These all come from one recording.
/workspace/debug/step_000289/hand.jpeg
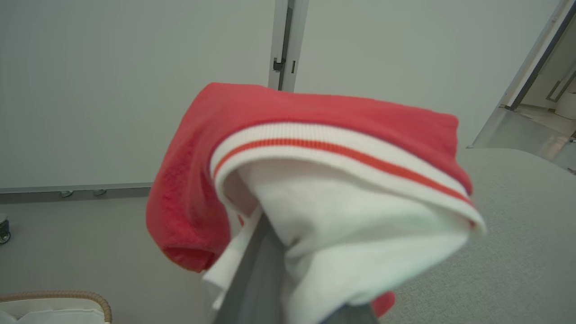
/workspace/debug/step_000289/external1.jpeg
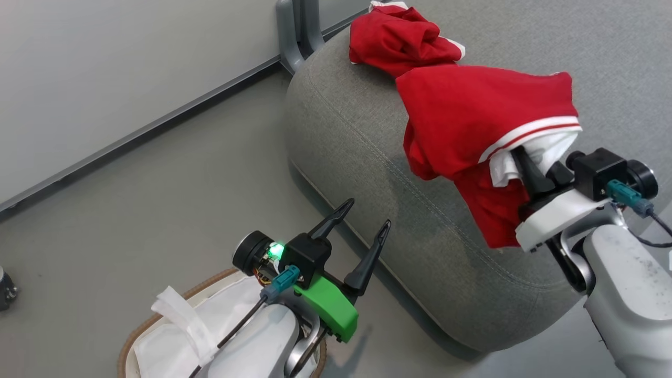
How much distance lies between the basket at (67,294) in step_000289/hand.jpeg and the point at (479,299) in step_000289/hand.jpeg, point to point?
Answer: 637 mm.
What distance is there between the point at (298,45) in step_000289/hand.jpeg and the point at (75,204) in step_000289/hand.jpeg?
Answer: 863 mm.
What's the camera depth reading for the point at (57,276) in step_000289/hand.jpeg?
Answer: 507 mm.
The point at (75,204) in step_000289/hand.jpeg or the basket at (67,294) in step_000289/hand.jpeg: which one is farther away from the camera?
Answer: The point at (75,204) in step_000289/hand.jpeg.
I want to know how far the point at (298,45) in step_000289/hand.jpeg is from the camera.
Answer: 630 mm.
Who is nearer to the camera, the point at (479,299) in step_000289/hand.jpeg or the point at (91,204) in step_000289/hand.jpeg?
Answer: The point at (479,299) in step_000289/hand.jpeg.
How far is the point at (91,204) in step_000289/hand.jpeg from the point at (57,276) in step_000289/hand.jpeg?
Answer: 248 mm.
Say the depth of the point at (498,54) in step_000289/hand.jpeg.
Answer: 820 mm.
